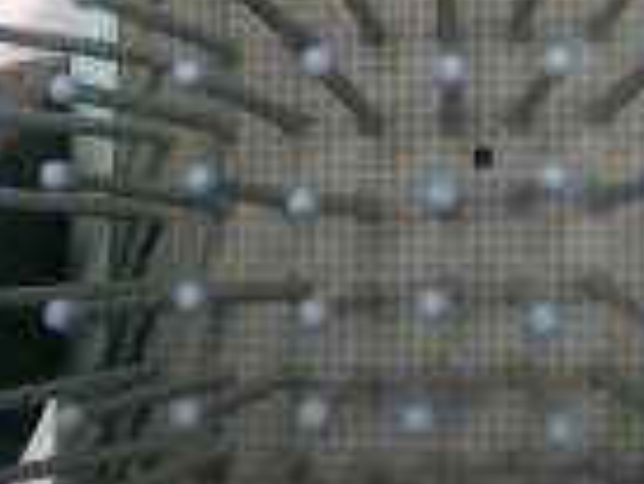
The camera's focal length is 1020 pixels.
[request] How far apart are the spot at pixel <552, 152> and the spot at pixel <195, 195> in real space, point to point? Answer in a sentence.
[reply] That's roughly 1.3 inches.
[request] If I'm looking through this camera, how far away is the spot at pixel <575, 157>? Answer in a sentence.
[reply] The spot at pixel <575, 157> sits about 3.6 inches away.
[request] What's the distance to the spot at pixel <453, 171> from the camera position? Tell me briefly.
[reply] Close to 3.6 inches.
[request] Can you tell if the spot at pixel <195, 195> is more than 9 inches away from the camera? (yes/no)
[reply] no
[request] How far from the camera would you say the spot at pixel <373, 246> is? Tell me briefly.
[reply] Around 3.7 inches.
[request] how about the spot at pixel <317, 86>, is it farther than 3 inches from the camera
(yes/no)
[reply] yes
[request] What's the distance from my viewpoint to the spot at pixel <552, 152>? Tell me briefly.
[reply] Maybe 3.6 inches.
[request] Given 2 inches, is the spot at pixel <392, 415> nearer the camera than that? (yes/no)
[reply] no
